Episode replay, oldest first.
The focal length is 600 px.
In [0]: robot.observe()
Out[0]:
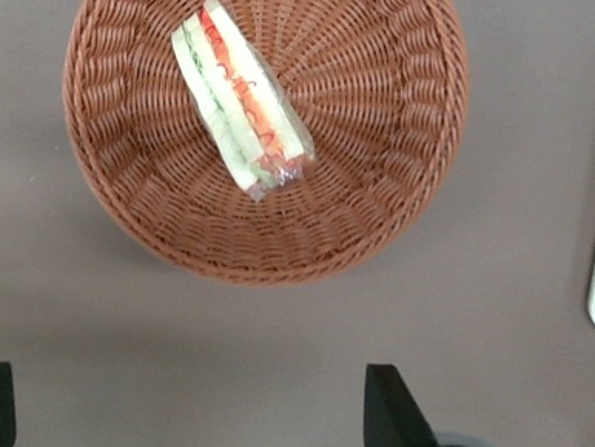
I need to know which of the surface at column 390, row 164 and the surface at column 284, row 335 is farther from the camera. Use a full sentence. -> Between the surface at column 390, row 164 and the surface at column 284, row 335, the one lying at greater depth is the surface at column 284, row 335.
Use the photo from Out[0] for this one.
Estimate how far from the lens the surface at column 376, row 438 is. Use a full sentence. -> Seen from the camera, the surface at column 376, row 438 lies at a depth of 14.0 centimetres.
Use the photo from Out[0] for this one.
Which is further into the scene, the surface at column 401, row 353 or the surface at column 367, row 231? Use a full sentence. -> When the surface at column 401, row 353 and the surface at column 367, row 231 are compared by camera distance, the farther is the surface at column 401, row 353.
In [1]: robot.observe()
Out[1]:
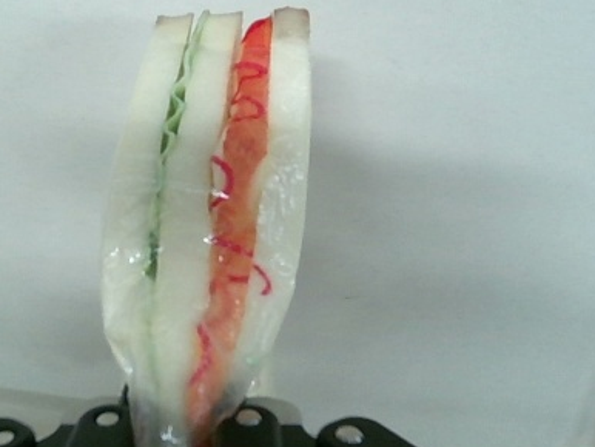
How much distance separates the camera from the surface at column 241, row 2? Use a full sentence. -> The surface at column 241, row 2 sits 23.0 centimetres from the camera.
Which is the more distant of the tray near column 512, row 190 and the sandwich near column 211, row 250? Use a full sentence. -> Of the two, the tray near column 512, row 190 and the sandwich near column 211, row 250, the farther is the tray.
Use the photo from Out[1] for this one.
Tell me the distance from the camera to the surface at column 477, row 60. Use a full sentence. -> Seen from the camera, the surface at column 477, row 60 lies at a depth of 24.9 centimetres.
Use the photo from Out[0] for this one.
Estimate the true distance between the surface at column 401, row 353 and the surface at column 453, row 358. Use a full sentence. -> Between the surface at column 401, row 353 and the surface at column 453, row 358, the distance is 4.9 centimetres.
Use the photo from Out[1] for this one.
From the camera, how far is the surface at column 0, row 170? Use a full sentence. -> Along the camera's viewing axis, the surface at column 0, row 170 is 23.9 centimetres out.
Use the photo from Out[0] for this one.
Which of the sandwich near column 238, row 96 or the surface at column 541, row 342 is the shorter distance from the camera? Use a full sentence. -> Weighing the sandwich near column 238, row 96 against the surface at column 541, row 342 for camera distance, the nearer is the sandwich near column 238, row 96.
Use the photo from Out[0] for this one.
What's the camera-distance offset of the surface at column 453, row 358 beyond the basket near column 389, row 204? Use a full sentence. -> The difference in camera distance, the surface at column 453, row 358 minus the basket near column 389, row 204, is 10.7 centimetres.
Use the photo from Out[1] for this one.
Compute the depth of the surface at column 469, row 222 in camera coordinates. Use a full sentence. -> The distance between the camera and the surface at column 469, row 222 comes out to 27.2 centimetres.
